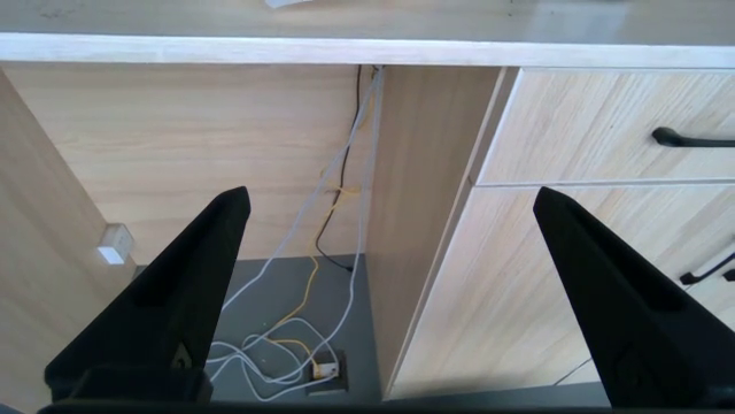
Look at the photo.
(1) Along the viewing direction, how far away is the spot at pixel <519, 362>?
Solution: around 773 mm
(2) Check whether the spot at pixel <366, 284> lies at a greater depth than the spot at pixel <518, 101>.
Solution: yes
(3) Of the two, the spot at pixel <575, 35> and the spot at pixel <325, 228>, which one is farther back?
Solution: the spot at pixel <325, 228>
(4) Would you say the spot at pixel <261, 369> or the spot at pixel <600, 43> is farther from the camera?
Solution: the spot at pixel <261, 369>
